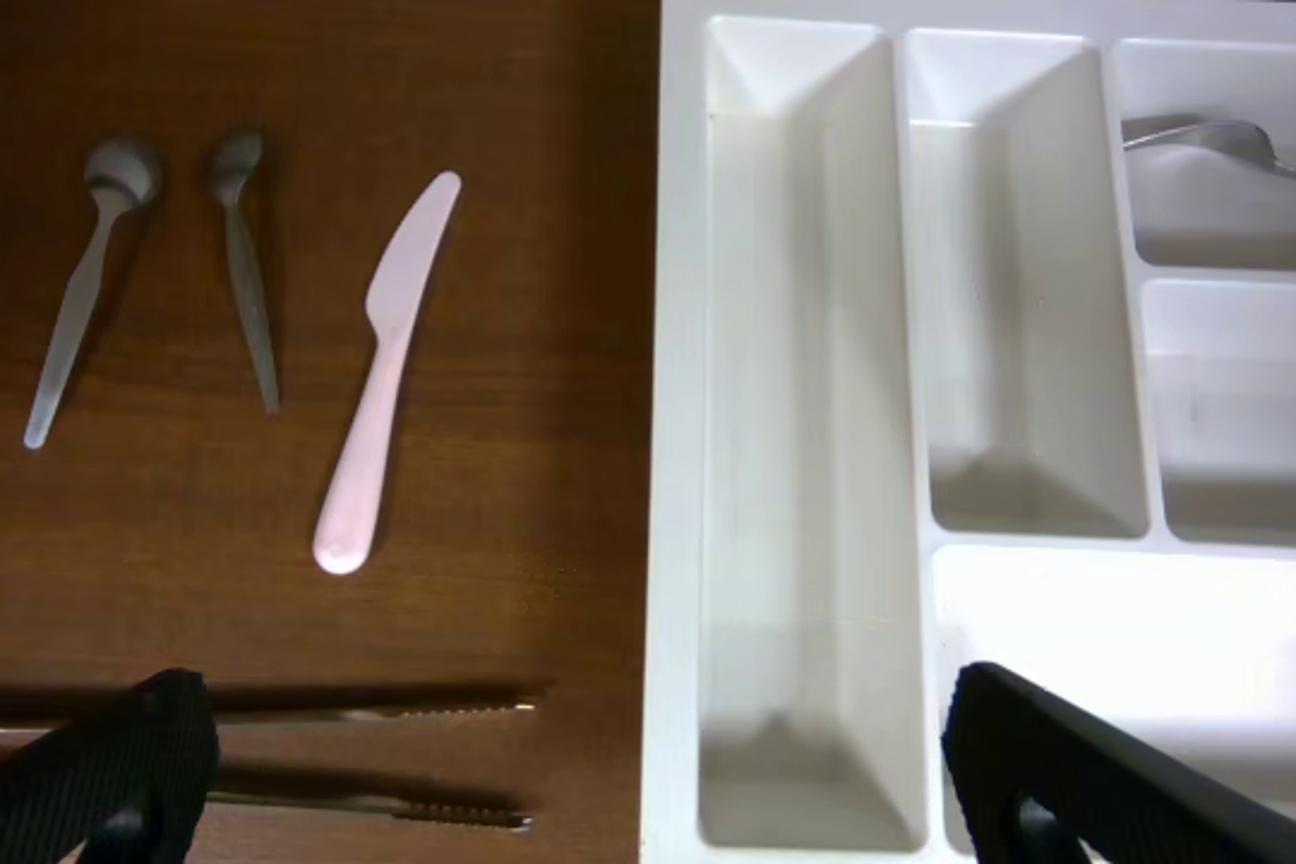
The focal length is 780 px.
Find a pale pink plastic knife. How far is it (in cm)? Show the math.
Location: (346, 526)
Edges: (331, 572), (426, 190)
Size in the image = √((426 - 331)² + (572 - 190)²) = 394 px
Actual size ≈ 16.4 cm
Distance = focal length × actual size / size in the image = 780 × 16.4 / 394 = 32.5 cm
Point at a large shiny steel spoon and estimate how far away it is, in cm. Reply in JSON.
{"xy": [121, 171], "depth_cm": 32.5}
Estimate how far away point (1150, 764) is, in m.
0.067
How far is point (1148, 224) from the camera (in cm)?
33.5
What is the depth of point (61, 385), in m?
0.308
